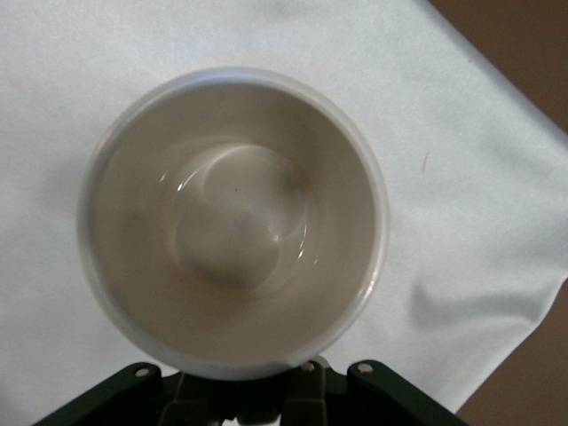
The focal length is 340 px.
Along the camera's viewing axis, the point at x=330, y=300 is 166 millimetres out.
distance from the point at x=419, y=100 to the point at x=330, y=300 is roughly 119 millimetres
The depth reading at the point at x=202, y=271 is 177 millimetres.
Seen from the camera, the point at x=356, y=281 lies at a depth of 177 millimetres.
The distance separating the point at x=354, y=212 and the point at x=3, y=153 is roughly 184 millimetres.
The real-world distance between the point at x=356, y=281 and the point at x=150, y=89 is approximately 148 millimetres.
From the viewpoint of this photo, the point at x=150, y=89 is 180 millimetres away.
